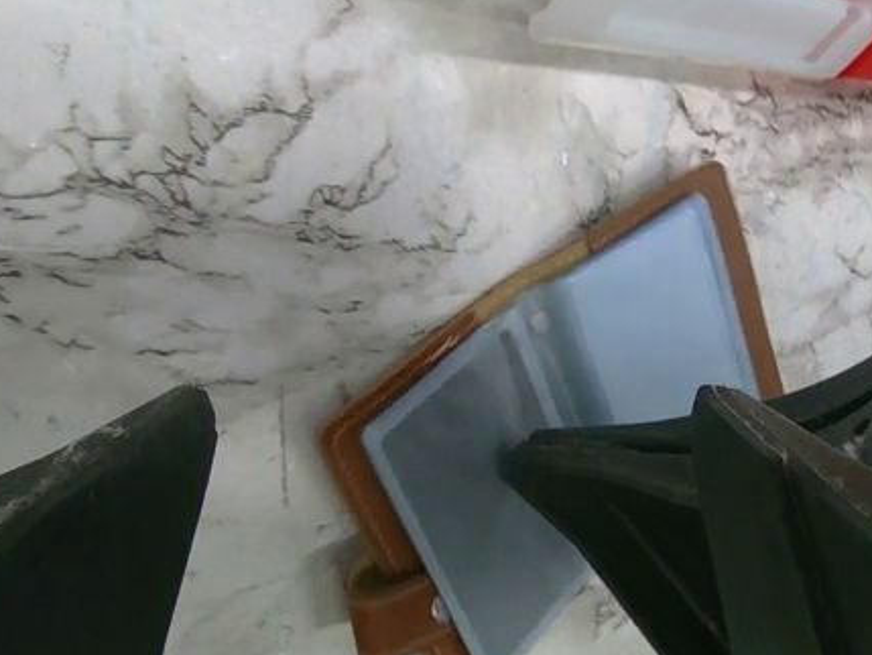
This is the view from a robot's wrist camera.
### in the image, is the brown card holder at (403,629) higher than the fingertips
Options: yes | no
no

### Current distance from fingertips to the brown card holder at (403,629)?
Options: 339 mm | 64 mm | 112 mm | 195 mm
112 mm

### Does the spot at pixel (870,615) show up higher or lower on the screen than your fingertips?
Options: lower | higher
lower

